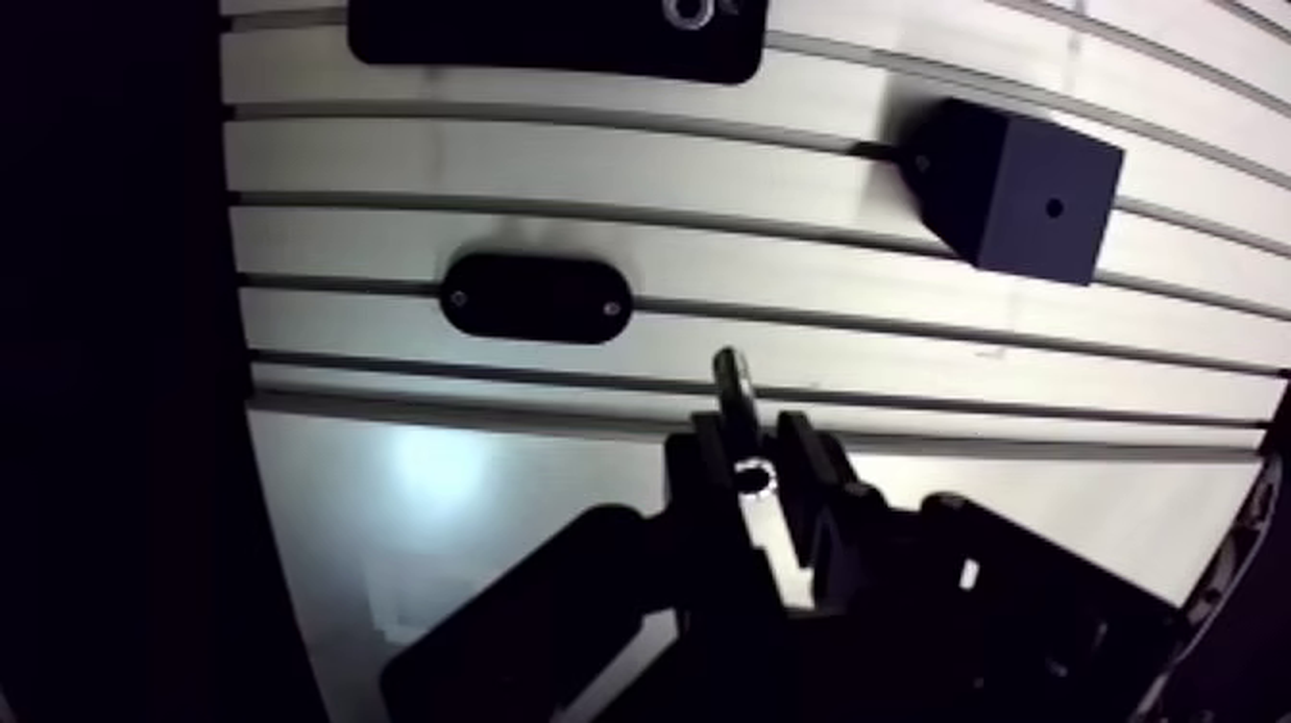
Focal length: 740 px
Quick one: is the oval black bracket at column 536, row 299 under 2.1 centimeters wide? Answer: no
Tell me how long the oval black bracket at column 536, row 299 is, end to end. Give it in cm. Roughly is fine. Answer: Probably 11 centimeters.
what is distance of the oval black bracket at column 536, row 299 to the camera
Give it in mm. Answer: The camera is 385 millimeters from the oval black bracket at column 536, row 299.
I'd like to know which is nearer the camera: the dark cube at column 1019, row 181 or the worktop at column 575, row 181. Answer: Pretty sure it's the dark cube.
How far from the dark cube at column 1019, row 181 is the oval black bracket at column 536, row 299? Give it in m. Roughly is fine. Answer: Roughly 0.25 meters.
